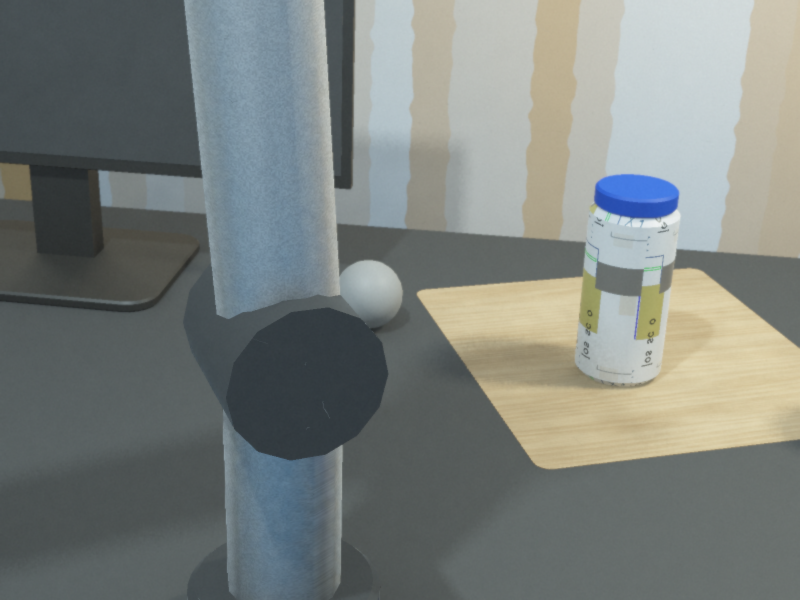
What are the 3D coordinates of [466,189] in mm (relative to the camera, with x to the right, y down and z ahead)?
(78, -129, 1457)

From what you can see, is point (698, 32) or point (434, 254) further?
point (698, 32)

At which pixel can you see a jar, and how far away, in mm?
[627, 279], 922 mm

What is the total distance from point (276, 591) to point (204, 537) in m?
0.14

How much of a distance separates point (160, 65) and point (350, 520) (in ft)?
1.52

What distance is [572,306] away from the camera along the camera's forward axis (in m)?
1.10

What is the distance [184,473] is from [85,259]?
37.5cm

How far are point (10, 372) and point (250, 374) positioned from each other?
0.45 m

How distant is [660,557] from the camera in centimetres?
76.0

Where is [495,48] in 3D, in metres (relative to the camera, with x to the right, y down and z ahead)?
(0.106, -0.280, 1.387)

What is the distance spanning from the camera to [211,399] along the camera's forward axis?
0.93 metres

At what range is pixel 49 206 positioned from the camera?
1.13m

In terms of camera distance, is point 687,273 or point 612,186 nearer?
point 612,186

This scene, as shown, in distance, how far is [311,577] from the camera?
0.64 metres

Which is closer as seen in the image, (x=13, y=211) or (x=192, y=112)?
(x=192, y=112)

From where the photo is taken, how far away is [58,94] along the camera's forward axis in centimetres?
107.6

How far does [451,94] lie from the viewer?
1414mm

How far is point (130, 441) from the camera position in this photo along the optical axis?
2.844 feet
